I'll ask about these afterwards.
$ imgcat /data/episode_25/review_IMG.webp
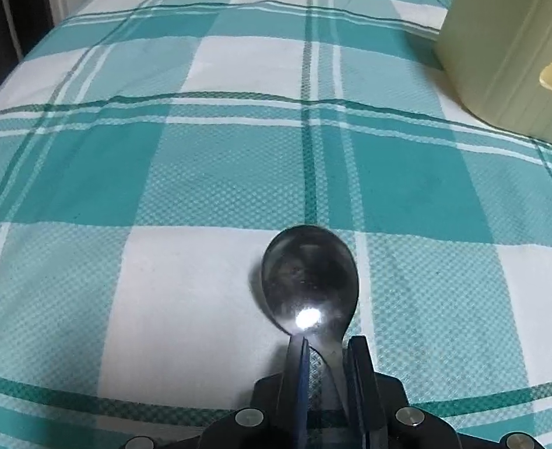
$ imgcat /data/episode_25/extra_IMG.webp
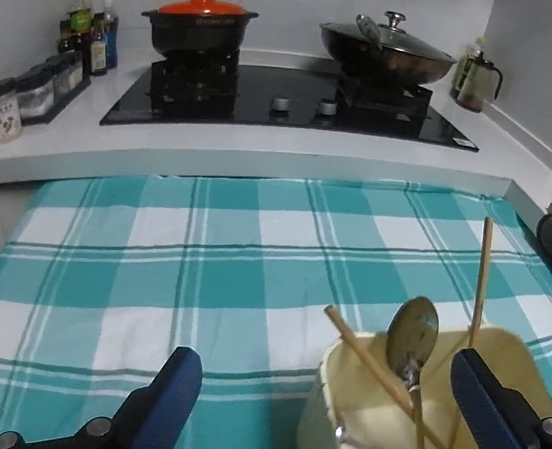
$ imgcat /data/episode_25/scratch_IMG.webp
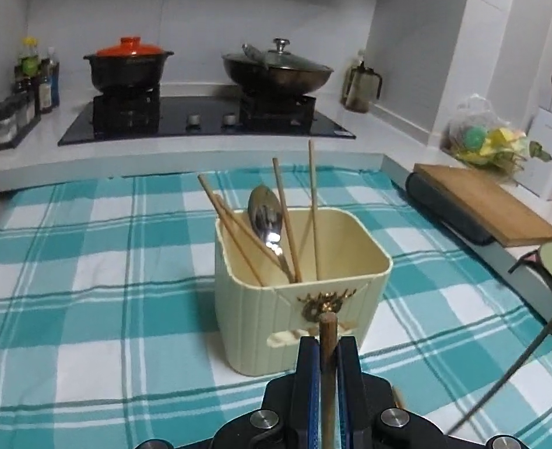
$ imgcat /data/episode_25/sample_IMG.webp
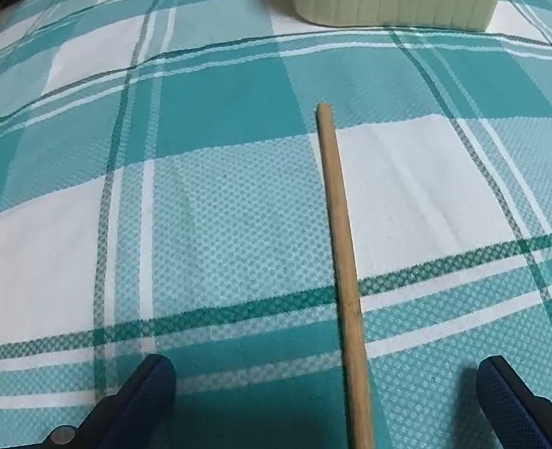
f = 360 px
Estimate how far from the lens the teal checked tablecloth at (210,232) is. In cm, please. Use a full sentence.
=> The teal checked tablecloth at (210,232) has a depth from the camera of 13.8 cm.
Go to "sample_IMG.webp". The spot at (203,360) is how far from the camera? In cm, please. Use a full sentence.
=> Seen from the camera, the spot at (203,360) lies at a depth of 11.3 cm.
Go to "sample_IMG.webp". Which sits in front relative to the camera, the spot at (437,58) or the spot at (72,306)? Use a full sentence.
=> Comparing how far the spot at (437,58) and the spot at (72,306) are from the camera, the nearer is the spot at (72,306).
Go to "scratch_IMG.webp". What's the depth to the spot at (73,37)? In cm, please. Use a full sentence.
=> The camera sees the spot at (73,37) at a depth of 94.6 cm.
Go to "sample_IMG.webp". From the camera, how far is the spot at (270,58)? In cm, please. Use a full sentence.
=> Relative to the camera, the spot at (270,58) sits at a depth of 19.9 cm.
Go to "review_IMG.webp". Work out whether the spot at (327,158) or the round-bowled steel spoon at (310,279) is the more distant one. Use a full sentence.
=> Between the spot at (327,158) and the round-bowled steel spoon at (310,279), the one lying at greater depth is the spot at (327,158).
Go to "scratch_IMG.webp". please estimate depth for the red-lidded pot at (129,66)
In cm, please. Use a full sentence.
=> By my estimate, the red-lidded pot at (129,66) is 78.6 cm from the camera.
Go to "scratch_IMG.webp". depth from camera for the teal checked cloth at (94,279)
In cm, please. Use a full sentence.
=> By my estimate, the teal checked cloth at (94,279) is 44.5 cm from the camera.
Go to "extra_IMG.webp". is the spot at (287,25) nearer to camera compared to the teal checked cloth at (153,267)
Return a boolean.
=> false
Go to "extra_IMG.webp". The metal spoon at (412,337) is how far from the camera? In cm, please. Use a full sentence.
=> From the lens, the metal spoon at (412,337) is about 19.0 cm away.
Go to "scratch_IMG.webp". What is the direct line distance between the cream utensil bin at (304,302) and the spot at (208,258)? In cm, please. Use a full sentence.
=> As the crow flies, the cream utensil bin at (304,302) to the spot at (208,258) is 24.0 cm.
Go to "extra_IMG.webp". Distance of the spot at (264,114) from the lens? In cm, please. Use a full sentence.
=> The distance from the camera to the spot at (264,114) comes out to 64.1 cm.
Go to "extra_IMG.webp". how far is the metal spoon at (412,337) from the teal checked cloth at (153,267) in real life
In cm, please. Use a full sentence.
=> The teal checked cloth at (153,267) and the metal spoon at (412,337) sit about 30.9 cm from each other.
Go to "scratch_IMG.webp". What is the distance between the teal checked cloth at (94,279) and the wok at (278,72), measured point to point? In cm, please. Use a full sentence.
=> distance from the teal checked cloth at (94,279) to the wok at (278,72) is roughly 66.6 cm
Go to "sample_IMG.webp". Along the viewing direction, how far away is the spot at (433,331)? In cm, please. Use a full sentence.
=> The spot at (433,331) lies at roughly 11.1 cm from the camera.
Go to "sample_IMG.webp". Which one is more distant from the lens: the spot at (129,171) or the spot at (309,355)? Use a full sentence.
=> Out of the spot at (129,171) and the spot at (309,355), the one further from the camera is the spot at (129,171).
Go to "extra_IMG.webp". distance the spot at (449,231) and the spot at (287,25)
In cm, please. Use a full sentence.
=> From the spot at (449,231) to the spot at (287,25) it is 76.2 cm.
